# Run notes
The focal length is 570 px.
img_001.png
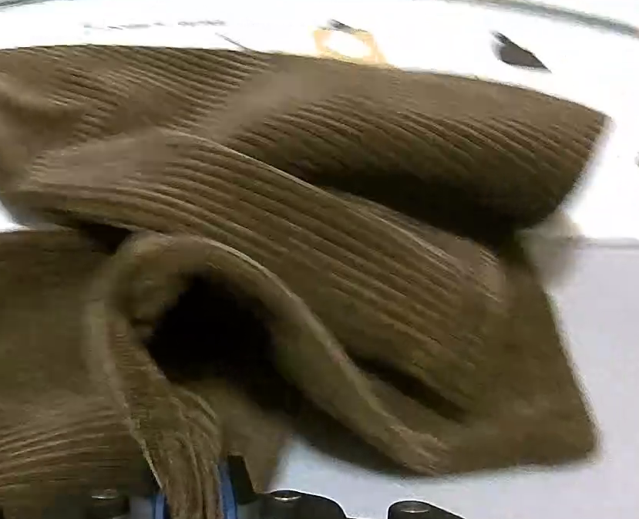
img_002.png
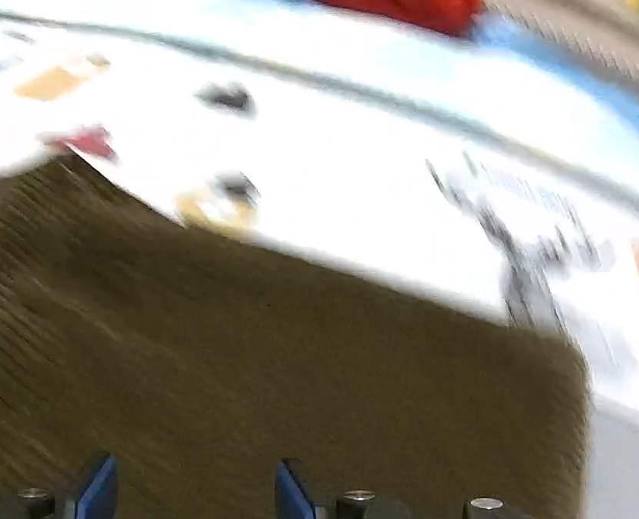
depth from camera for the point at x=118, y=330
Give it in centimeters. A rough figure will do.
about 25 centimetres
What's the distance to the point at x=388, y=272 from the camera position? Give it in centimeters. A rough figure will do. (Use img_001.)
about 21 centimetres
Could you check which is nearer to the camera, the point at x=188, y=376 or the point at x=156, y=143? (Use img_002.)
the point at x=188, y=376
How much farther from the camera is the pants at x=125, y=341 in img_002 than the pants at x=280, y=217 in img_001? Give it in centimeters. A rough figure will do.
3 centimetres
